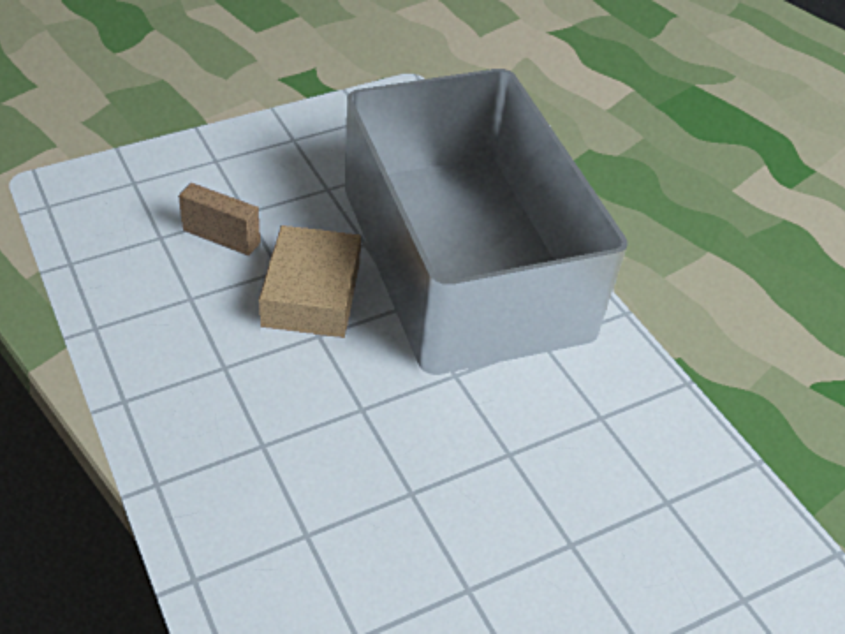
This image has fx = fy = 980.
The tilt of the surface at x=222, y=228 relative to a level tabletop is 90 degrees.
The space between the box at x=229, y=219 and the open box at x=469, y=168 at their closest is 3 in.
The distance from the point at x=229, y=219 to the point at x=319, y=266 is 3 in.
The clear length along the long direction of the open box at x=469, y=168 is 7 in.
